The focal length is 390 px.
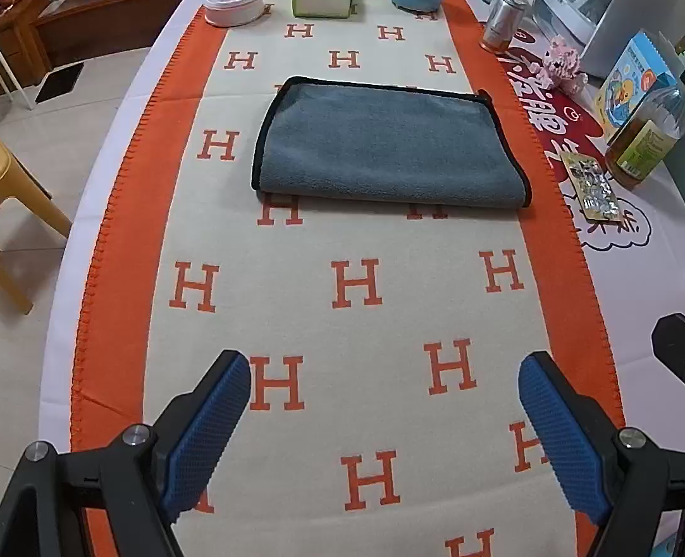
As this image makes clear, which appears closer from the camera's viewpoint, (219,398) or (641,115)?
(219,398)

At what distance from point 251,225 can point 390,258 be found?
139 millimetres

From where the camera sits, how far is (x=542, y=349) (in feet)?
1.112

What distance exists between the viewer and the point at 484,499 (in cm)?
27.8

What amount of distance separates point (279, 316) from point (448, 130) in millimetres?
295

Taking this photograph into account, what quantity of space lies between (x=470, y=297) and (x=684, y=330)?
26.2 cm

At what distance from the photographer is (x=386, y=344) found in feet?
1.094

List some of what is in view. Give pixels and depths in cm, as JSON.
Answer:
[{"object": "H-patterned runner", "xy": [358, 350], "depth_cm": 33.0}]

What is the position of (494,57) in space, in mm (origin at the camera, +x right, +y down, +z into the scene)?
(252, -374, 548)

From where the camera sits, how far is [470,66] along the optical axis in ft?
1.720

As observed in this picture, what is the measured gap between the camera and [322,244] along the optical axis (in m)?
0.371

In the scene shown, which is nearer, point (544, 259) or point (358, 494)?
point (358, 494)

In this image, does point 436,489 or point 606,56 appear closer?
point 436,489

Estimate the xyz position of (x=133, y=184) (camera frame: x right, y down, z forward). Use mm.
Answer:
(-238, -100, 384)

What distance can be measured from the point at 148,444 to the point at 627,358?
44.4 centimetres

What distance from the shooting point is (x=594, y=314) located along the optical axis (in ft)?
1.175

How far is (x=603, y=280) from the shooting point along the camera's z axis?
0.377 metres

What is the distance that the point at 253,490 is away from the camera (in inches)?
10.74
